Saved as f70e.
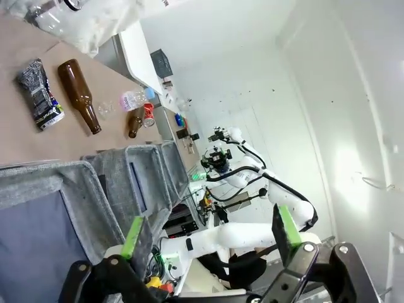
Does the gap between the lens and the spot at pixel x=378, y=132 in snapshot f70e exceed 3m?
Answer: no
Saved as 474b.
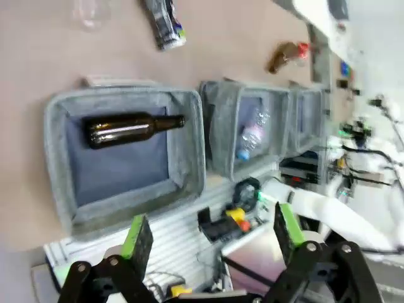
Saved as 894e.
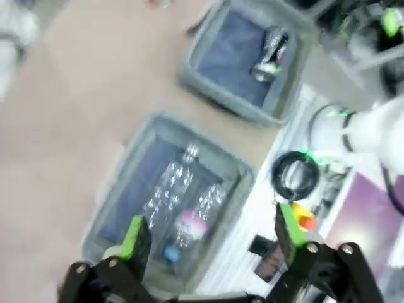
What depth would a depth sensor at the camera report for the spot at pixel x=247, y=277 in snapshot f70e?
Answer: About 2.42m from the camera.
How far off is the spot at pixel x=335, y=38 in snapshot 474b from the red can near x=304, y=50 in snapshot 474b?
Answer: 1.17m
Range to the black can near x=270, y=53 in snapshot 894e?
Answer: It's 0.45m away.
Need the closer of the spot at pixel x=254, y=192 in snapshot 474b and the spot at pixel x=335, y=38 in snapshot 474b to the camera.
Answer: Should be the spot at pixel x=254, y=192 in snapshot 474b.
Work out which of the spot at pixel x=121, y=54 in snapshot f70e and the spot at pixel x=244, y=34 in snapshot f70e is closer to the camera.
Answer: The closer one is the spot at pixel x=121, y=54 in snapshot f70e.
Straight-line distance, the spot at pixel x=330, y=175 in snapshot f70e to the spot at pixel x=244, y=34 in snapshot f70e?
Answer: Around 2.50m.
